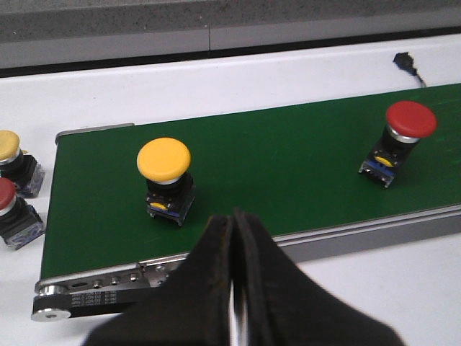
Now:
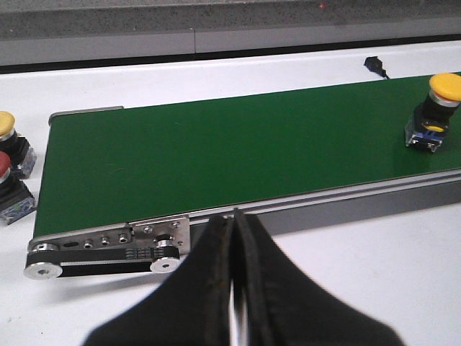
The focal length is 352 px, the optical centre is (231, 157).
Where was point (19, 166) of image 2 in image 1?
[26, 187]
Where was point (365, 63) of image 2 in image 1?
[395, 60]
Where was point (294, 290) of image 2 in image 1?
on the gripper
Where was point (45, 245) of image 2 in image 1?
[52, 288]
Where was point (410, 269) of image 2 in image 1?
[441, 304]
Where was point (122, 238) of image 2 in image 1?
[132, 278]
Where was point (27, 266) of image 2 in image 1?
[34, 312]
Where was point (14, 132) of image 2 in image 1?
[20, 152]
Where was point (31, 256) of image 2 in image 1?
[38, 300]
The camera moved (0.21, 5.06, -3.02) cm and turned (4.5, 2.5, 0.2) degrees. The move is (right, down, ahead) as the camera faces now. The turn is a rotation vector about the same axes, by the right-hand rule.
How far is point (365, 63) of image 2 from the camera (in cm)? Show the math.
Match in image 1: (395, 60)
Lens distortion: small
With the camera's turn undone = (395, 60) rotated by (-4.5, -2.5, -0.2) degrees = (374, 90)
Disparity in y = 90 - 63 = 27 px
Pixels from centre = 90 - 157 = -67 px
Depth = (focal length · move down - pixels from centre · move ahead) / disparity = (352 · 5.06 - (-67) · (-3.02)) / 27 = (1781.12 - 202.34) / 27 = 1578.78 / 27 = 58.5 cm
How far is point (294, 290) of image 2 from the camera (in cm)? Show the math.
Match in image 1: it moves with the camera, so can't triangulate
Estimated depth ≈ 7.3 cm
